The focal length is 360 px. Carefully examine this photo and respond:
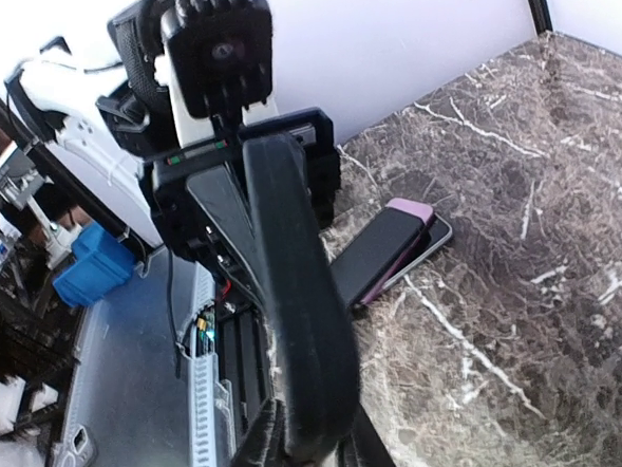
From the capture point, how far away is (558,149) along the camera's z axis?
37.7 cm

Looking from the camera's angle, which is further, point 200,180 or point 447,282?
point 447,282

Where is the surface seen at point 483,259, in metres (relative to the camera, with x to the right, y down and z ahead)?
(0.182, 0.028, 0.353)

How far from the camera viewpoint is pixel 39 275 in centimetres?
303.3

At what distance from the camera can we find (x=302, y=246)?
63 millimetres

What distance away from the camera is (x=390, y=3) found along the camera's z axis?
0.539 m

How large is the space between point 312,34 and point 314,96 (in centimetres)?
11.5

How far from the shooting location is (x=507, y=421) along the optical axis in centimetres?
24.1

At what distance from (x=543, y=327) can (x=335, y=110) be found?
0.514 m

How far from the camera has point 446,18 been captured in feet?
1.856

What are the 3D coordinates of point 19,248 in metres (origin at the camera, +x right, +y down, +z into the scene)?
(-3.045, 0.173, 2.936)

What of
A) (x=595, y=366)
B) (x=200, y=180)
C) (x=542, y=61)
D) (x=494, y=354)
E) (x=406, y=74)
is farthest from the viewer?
(x=406, y=74)

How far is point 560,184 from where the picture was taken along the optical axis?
0.349 m

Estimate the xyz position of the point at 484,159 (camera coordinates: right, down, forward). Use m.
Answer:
(0.231, -0.098, 0.438)

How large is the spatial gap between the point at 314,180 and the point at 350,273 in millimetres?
228

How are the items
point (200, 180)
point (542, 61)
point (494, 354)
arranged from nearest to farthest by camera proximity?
point (200, 180), point (494, 354), point (542, 61)

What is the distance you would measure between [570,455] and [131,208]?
80.0cm

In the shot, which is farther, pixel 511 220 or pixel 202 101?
pixel 511 220

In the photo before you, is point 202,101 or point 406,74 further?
point 406,74

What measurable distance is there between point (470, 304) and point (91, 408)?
64.1 centimetres

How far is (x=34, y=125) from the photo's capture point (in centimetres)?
35.0

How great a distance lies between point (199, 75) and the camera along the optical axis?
0.116 m

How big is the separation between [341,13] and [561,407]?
625mm
